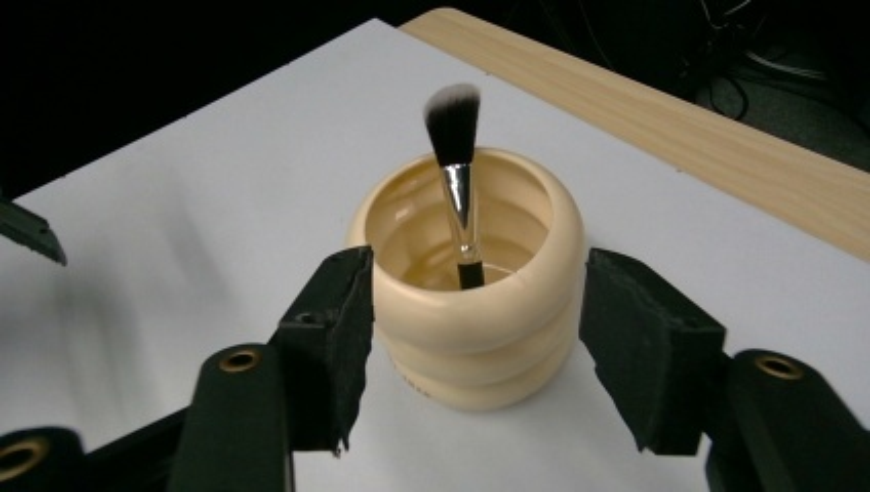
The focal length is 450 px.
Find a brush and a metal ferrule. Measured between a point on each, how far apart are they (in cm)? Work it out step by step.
Brush: at (454, 103), depth ≈ 19.0 cm
Metal ferrule: at (458, 181), depth ≈ 20.0 cm
Gap in the image plane ≈ 3.2 cm
Depth gap = 20.0 - 19.0 = 1.0 cm
Straight-line distance = √(gap in the image plane² + depth gap²) = √(3.2² + 1.0²) = 3.4 cm
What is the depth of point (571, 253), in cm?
17.4
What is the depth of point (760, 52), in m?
1.52
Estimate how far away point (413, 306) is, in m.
0.17
